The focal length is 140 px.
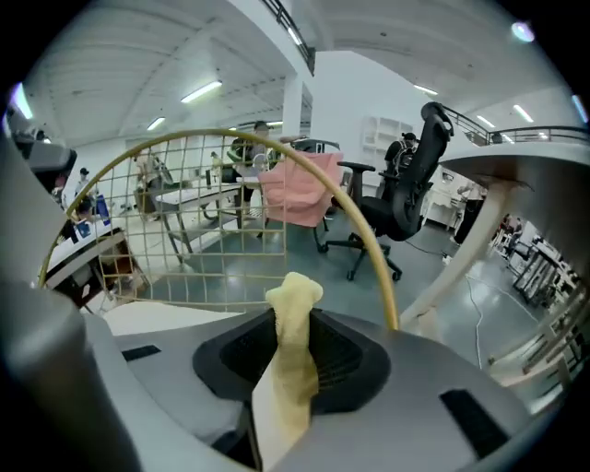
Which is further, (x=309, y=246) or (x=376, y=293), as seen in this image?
(x=309, y=246)

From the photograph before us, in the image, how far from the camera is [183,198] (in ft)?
2.72

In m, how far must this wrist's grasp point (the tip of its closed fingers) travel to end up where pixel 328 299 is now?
0.76

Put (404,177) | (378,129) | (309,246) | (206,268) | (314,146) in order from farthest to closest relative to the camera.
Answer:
(378,129), (314,146), (309,246), (206,268), (404,177)

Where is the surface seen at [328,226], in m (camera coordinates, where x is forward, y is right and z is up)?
(1.723, 0.415, 0.151)

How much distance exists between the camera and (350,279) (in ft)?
2.93

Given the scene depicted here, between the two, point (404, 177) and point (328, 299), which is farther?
point (328, 299)

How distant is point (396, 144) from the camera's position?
166.2 centimetres

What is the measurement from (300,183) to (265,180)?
17.12 inches

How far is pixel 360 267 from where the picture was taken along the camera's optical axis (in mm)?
1016

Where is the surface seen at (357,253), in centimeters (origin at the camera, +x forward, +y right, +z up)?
(120.9, 56.5, -13.8)

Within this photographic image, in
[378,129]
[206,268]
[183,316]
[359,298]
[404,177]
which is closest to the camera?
[183,316]

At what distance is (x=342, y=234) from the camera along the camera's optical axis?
1.55 meters

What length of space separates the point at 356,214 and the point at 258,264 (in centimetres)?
98.7

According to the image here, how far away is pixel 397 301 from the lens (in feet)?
2.39

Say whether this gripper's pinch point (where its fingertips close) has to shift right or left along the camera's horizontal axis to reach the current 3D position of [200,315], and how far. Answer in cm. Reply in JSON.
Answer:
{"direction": "left", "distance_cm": 16.0}

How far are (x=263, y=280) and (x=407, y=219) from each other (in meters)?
0.96

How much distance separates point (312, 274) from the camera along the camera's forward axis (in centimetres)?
95.7

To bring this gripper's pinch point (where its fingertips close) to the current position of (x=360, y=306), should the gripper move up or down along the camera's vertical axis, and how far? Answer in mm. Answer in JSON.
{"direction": "down", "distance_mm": 347}

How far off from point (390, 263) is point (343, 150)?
2656mm

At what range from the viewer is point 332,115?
2.33 meters

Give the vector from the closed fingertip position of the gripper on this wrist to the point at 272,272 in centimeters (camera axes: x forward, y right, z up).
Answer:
(86.5, -16.4, -19.5)

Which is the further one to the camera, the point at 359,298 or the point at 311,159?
the point at 311,159

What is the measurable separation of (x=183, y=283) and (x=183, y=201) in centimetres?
58.0

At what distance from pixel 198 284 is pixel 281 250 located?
70.3 centimetres

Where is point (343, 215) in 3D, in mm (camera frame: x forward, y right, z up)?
(2160, 770, 373)

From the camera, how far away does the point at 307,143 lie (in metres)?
1.67
